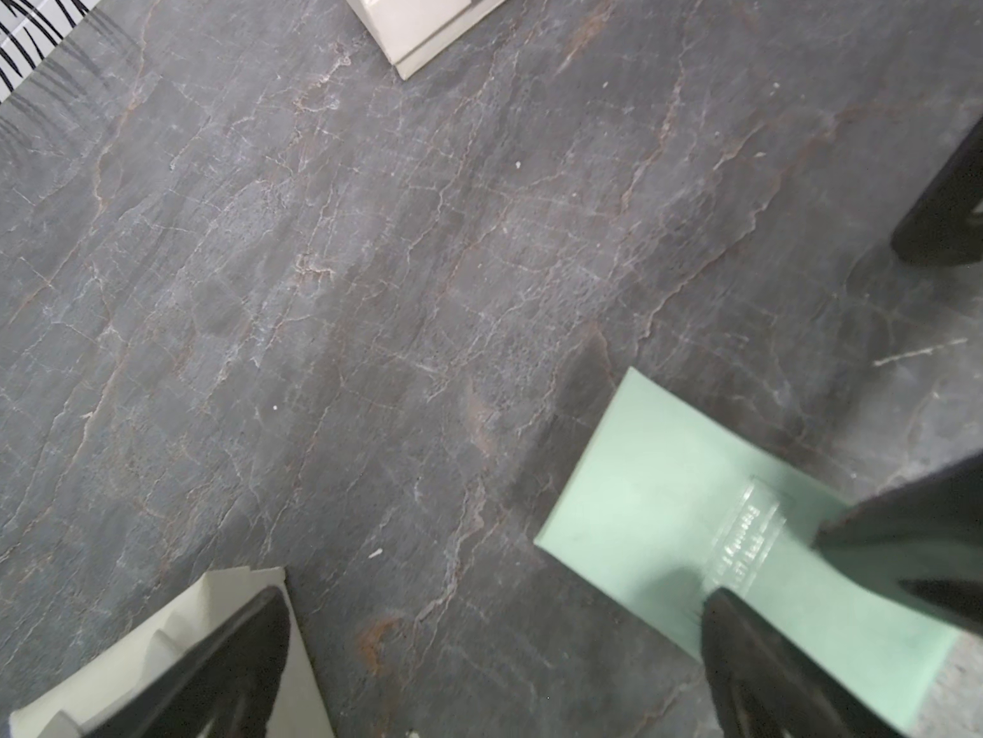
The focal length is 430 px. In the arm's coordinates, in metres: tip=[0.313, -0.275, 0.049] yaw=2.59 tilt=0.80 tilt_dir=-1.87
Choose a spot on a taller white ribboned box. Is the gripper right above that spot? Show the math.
Taller white ribboned box: pixel (413, 9)
Where the gripper would land: (532, 570)
Gap right in the image ≈ -0.040 m
Gap up in the image ≈ 0.206 m
Image right, in the arm's axes = (cos(yaw), sin(yaw)) = (cos(2.59), sin(2.59)) = (-0.852, 0.524)
Image up, in the arm's axes = (-sin(yaw), cos(yaw)) = (-0.524, -0.852)
Move = gap right × image right + gap up × image up = -0.040 × (-0.852, 0.524) + 0.206 × (-0.524, -0.852) = (-0.074, -0.196) m
Target = tip + move = (0.313, -0.275) + (-0.074, -0.196) = (0.239, -0.471) m
Length of the move = √((-0.074)² + (-0.196)²) = 0.210 m
Lined up (within 0.02 m)? 0.210 ≥ 0.02, so no
